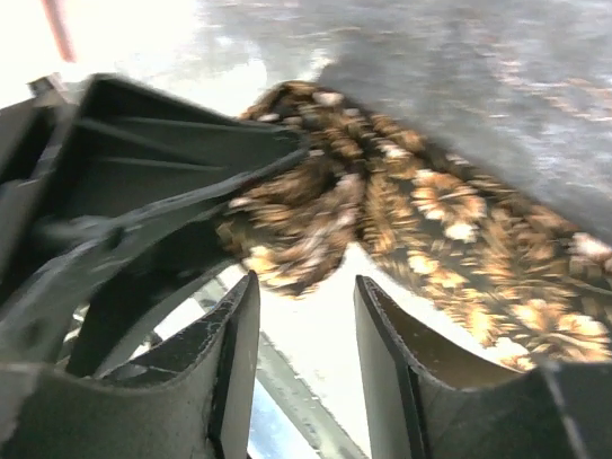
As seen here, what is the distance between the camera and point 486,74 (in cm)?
11.7

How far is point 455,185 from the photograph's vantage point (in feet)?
0.451

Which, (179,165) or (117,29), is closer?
(179,165)

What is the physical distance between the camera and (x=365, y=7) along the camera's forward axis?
0.135 m

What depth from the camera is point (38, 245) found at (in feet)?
0.398

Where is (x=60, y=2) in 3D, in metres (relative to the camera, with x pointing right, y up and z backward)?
(-0.197, 0.181, -0.351)

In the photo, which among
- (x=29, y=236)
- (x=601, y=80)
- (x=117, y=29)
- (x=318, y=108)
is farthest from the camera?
(x=117, y=29)

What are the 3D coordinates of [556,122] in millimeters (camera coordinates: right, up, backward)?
(63, 27, -109)

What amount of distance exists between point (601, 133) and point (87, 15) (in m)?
0.342

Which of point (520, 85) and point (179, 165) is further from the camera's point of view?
point (179, 165)

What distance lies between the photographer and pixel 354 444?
0.355 metres

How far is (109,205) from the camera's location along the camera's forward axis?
0.140 meters

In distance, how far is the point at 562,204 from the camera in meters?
0.119

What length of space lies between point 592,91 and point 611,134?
0.011 m

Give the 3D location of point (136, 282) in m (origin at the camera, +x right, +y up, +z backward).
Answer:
(-0.066, -0.021, -0.173)

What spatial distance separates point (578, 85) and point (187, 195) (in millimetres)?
113

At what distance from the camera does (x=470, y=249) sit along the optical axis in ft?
0.466

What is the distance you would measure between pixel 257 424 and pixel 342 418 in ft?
0.973

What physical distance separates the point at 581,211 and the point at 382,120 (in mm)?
69

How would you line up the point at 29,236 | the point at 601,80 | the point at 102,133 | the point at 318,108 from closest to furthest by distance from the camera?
1. the point at 601,80
2. the point at 29,236
3. the point at 102,133
4. the point at 318,108

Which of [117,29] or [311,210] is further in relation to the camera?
[117,29]

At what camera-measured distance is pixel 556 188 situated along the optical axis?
11.8 cm

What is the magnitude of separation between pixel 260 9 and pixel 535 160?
11.9 cm
